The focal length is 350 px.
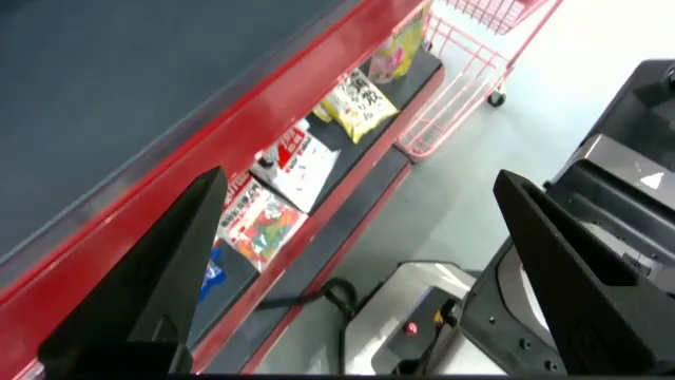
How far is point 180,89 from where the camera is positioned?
20.2 centimetres

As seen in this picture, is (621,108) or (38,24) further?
(621,108)

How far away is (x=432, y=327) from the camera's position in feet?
2.911

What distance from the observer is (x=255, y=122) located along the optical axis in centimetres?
21.4

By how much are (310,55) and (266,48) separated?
0.029 m

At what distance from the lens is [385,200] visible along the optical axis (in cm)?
117.4

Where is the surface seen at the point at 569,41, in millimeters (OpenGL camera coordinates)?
(1172, 764, -1701)

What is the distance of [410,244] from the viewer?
3.968 ft

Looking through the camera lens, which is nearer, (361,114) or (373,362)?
(361,114)

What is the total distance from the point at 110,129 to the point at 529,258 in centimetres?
20.8

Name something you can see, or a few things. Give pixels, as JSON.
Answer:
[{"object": "pink wire cart", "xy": [463, 86]}]

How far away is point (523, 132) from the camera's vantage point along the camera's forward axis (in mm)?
1467

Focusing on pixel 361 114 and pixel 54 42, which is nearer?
pixel 54 42

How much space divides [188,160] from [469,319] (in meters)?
0.279

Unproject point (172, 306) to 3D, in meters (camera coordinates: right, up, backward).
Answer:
(-0.041, -0.028, -0.086)

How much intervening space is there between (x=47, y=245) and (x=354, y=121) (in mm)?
599

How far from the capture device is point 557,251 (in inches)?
3.71

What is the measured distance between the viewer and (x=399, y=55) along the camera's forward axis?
0.742 m
